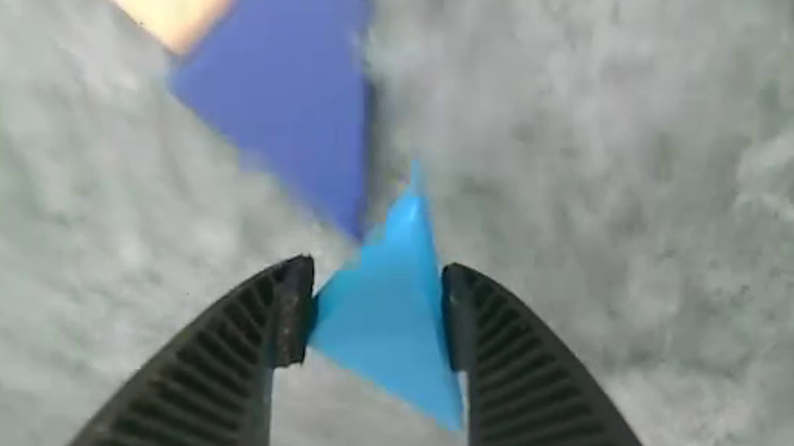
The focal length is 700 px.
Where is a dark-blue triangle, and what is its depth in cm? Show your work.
Location: (296, 88)
Edge pixels: (190, 51), (362, 52)
Size in the image = sqrt((362 - 190)^2 + (52 - 51)^2) = 172 px
Physical size: about 3.0 cm
Depth = focal length * physical size / size in the image = 700 * 3.0 / 172 = 12.2 cm
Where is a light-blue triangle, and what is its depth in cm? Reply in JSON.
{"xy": [388, 312], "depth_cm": 11.6}
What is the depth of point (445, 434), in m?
0.167
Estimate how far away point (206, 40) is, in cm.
12.0
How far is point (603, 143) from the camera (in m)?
0.137
